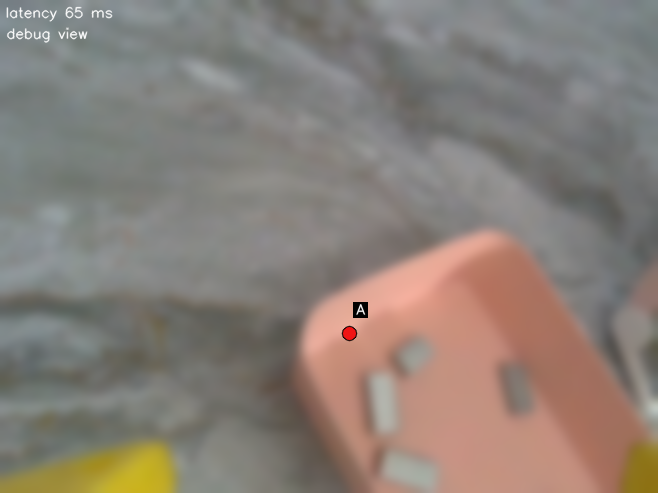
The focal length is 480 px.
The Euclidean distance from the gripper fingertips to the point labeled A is 13.6 cm.
